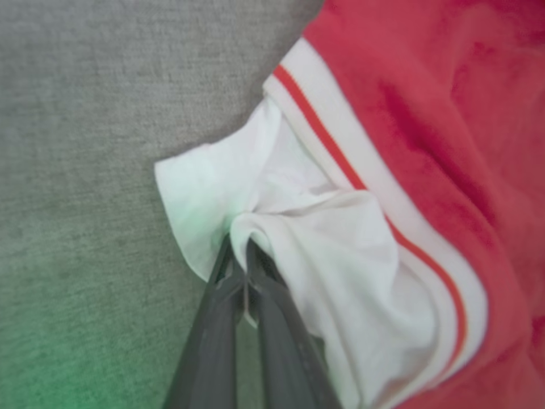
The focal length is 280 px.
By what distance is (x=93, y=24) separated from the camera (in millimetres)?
73

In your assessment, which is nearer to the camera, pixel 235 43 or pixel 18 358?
pixel 18 358

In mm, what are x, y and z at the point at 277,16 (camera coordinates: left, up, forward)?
(-2, 68, 98)

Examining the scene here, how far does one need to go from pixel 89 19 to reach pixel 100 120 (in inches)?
1.18

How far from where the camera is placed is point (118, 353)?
0.260 ft

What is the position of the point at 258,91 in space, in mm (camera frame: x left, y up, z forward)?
(5, 40, 96)

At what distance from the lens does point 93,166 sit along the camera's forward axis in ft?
0.244

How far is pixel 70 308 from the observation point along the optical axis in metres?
0.073

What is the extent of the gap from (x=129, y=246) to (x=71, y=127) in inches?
1.48

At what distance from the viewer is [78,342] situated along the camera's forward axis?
74 millimetres

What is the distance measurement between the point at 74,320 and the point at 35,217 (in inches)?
1.22

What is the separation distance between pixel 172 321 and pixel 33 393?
0.137ft

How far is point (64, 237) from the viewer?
7.2 centimetres

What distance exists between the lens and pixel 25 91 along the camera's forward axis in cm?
6.7

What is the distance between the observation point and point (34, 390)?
70 millimetres

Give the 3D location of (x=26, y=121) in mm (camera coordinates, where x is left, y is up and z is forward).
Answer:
(66, 22, 67)

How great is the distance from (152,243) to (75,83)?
51mm

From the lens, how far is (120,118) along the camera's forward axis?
77mm

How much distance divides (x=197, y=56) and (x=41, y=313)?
0.291 ft
